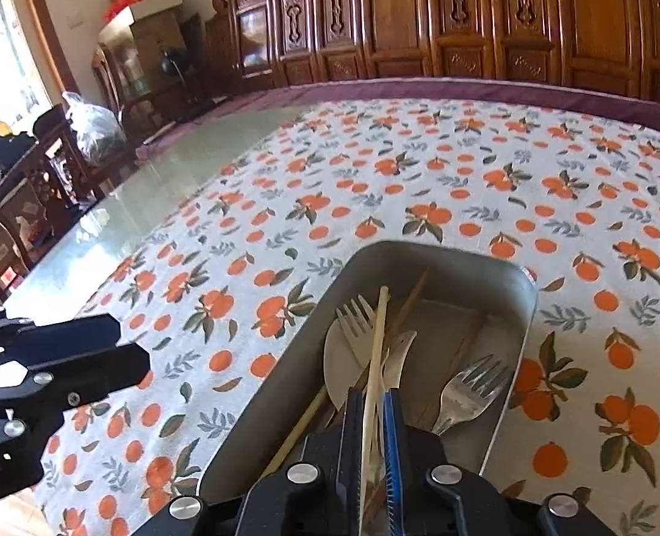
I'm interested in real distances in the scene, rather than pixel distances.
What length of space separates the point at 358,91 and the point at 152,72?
44.67 inches

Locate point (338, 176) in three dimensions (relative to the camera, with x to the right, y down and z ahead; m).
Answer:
(0.009, -0.115, 0.464)

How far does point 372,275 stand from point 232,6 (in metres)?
1.849

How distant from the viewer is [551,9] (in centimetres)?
80.8

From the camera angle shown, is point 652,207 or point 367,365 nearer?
point 367,365

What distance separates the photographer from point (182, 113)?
166.3 centimetres

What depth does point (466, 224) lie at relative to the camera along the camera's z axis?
331 millimetres

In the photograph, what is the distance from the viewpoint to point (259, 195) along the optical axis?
484 millimetres

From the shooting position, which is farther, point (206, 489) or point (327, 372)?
point (327, 372)

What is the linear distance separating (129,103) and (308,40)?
2.781ft

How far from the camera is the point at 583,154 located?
0.383m

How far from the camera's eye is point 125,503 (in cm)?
20.6

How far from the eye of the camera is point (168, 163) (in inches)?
29.72

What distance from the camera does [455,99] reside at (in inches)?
36.36

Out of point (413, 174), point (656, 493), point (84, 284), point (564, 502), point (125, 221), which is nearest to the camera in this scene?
point (564, 502)

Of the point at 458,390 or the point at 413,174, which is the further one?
the point at 413,174

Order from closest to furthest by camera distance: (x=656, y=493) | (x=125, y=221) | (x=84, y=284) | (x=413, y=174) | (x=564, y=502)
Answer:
1. (x=564, y=502)
2. (x=656, y=493)
3. (x=413, y=174)
4. (x=84, y=284)
5. (x=125, y=221)

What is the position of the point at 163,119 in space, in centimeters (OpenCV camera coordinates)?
(-81.1, -72.7, 158.8)

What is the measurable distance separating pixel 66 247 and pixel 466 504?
2.602 ft

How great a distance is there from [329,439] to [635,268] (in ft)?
0.974

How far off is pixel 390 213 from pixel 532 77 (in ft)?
3.268

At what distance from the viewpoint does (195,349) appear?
30.4 cm

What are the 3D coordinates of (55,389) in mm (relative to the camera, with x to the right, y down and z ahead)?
(-96, 38, 98)
